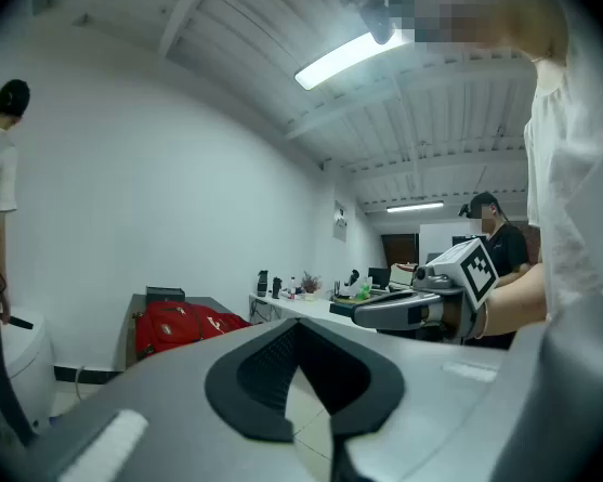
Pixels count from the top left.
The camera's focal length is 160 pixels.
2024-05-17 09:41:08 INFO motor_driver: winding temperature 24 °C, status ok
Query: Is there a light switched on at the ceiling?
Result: Yes, a bright light is on at the ceiling.
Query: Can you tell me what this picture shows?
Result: It shows a wide-angle view of a white-walled room with a few people in it, a grey surface and black gripper jaws up close, and a cluttered white table further back.
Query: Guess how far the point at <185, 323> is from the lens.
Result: 0.42 meters.
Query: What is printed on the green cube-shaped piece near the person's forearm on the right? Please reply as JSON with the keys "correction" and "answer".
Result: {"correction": "The cube-shaped piece is white, not green.", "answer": "A black and white square marker pattern"}
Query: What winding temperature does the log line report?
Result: 24 °C
